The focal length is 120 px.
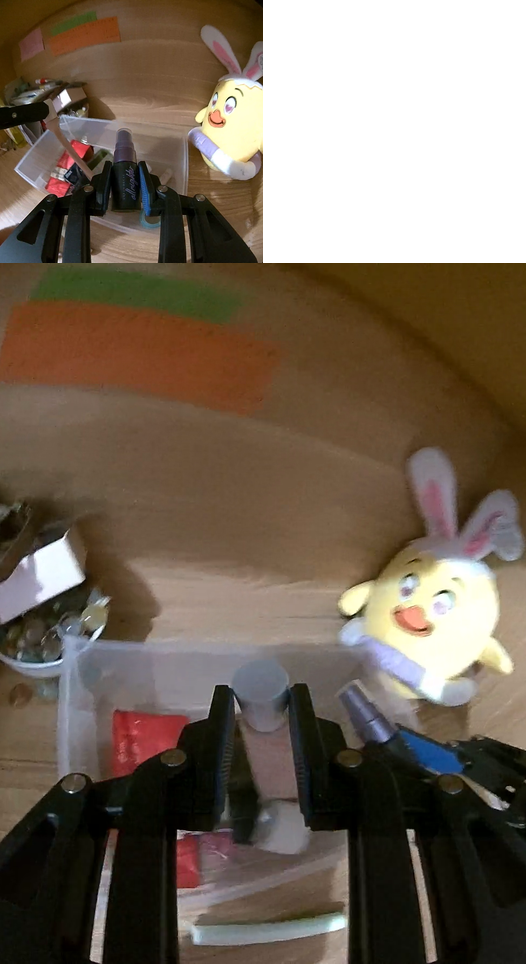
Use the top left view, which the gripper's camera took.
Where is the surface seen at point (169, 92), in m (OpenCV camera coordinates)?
(0.089, -0.092, 0.274)

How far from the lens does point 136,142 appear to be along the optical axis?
0.770 feet

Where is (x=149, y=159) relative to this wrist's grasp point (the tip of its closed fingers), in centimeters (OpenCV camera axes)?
(4.4, 1.7, 11.5)

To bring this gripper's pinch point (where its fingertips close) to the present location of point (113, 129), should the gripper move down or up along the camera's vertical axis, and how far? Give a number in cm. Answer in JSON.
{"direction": "up", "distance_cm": 4.3}

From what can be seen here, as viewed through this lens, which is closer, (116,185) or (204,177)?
(116,185)

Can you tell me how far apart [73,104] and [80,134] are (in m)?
0.090

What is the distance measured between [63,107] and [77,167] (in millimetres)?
165

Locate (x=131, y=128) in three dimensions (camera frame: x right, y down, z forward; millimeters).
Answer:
(-1, -5, 215)

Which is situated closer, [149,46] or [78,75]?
[149,46]

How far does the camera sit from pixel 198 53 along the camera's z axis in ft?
0.636

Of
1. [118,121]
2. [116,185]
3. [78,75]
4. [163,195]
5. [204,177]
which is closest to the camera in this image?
[163,195]

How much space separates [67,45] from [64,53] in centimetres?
2.7

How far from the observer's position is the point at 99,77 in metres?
0.289

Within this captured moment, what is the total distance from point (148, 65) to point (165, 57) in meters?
0.043

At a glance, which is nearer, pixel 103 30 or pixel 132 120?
pixel 103 30

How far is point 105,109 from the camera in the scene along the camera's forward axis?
1.141ft

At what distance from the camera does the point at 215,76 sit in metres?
0.213

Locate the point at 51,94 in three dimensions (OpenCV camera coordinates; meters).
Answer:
(-0.195, -0.092, 0.250)

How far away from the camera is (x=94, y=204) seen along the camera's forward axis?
66 millimetres

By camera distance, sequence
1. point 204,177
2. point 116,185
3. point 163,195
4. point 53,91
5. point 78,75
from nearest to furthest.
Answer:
1. point 163,195
2. point 116,185
3. point 204,177
4. point 53,91
5. point 78,75

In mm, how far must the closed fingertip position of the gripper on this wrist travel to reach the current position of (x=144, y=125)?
97

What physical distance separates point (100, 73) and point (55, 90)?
12.0cm

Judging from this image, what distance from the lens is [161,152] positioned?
0.233 m

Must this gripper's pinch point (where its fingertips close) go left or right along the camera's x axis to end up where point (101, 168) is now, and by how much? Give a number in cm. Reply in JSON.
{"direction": "left", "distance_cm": 4.0}

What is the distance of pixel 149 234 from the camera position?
13.5cm

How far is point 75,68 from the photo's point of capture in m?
0.282
